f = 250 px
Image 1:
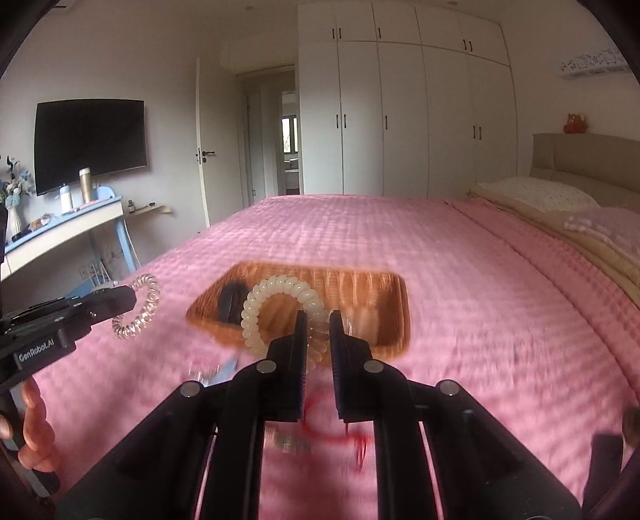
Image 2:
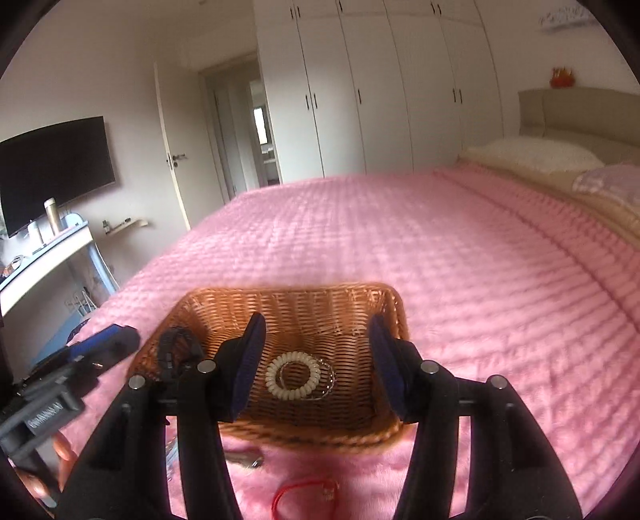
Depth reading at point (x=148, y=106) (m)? about 1.5 m
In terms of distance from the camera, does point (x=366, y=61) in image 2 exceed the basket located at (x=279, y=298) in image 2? yes
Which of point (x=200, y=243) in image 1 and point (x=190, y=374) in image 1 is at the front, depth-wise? point (x=190, y=374) in image 1
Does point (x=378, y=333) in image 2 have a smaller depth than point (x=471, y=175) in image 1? yes
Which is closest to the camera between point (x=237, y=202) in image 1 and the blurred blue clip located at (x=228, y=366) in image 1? the blurred blue clip located at (x=228, y=366) in image 1
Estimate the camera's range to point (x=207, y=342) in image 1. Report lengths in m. about 0.3 m
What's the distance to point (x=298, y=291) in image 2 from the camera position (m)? about 0.3 m
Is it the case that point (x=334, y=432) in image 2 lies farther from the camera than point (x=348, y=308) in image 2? no
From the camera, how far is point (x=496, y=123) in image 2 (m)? about 1.5 m
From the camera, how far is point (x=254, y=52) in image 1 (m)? about 2.0 m
